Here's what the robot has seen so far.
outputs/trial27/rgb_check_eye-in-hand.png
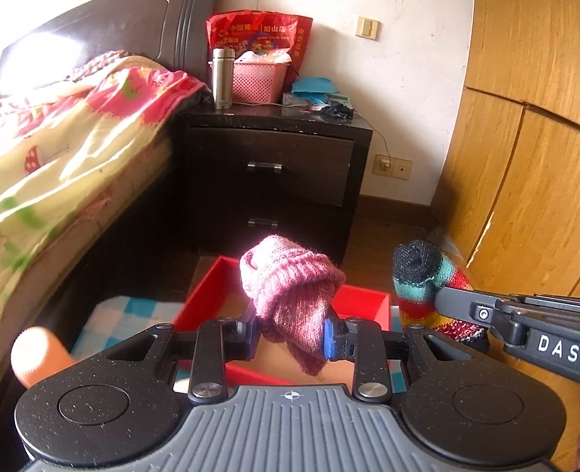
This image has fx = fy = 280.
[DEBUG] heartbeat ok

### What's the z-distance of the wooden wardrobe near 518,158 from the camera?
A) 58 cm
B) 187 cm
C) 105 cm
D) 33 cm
A

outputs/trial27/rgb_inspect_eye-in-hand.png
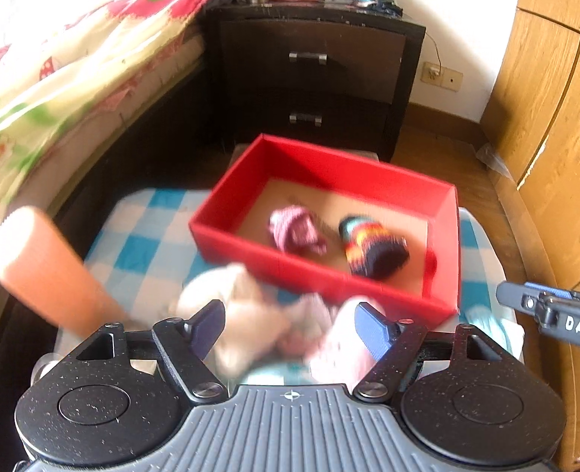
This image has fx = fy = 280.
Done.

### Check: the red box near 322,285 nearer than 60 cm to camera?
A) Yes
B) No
A

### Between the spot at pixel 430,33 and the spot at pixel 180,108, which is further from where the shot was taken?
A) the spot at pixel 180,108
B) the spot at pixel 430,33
B

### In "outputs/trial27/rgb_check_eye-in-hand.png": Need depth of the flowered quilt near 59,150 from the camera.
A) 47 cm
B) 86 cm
A

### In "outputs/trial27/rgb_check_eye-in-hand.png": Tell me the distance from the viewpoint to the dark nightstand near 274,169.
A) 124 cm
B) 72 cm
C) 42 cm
B

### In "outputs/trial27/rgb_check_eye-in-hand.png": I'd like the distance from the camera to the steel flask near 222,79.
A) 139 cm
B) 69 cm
B

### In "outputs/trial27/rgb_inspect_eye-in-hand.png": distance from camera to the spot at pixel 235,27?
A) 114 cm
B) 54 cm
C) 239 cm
B

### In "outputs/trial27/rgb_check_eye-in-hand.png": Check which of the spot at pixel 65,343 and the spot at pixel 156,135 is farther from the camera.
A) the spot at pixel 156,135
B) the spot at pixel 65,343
A

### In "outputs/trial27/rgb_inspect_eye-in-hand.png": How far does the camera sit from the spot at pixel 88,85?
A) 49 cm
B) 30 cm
B

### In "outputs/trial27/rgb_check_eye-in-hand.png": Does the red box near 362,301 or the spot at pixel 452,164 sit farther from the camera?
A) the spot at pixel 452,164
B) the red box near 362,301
A

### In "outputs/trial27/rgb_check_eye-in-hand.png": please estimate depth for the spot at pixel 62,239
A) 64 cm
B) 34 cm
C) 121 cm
B

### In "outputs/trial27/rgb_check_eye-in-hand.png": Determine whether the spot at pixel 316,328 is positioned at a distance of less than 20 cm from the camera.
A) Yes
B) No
A

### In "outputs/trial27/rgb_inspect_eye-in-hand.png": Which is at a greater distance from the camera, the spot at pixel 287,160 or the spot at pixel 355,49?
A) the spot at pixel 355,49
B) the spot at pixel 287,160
A

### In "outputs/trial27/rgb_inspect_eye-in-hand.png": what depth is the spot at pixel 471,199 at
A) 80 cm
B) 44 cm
A

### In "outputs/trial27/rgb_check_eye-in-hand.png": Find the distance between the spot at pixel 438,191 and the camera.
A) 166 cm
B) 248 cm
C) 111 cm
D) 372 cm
C

